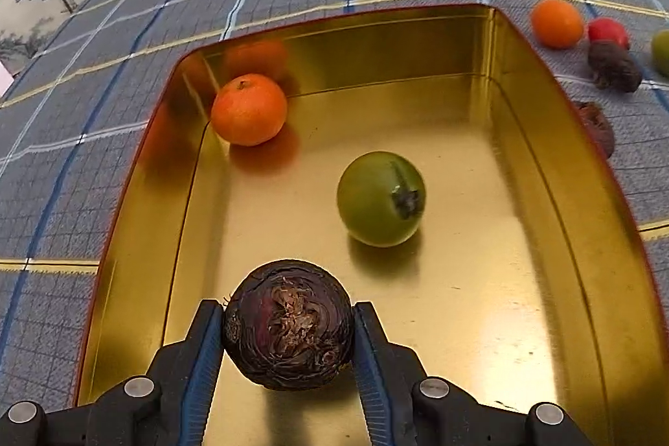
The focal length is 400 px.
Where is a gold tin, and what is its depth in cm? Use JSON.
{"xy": [599, 222], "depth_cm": 10.7}
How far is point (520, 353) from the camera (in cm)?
12.0
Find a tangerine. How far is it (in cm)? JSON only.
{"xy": [247, 111], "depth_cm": 19.3}
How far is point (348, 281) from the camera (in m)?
0.157
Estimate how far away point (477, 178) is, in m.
0.167
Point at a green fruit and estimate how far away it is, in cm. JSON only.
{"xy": [380, 196], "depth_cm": 13.9}
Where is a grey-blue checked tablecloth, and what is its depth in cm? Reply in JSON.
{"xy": [22, 222], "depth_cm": 24.0}
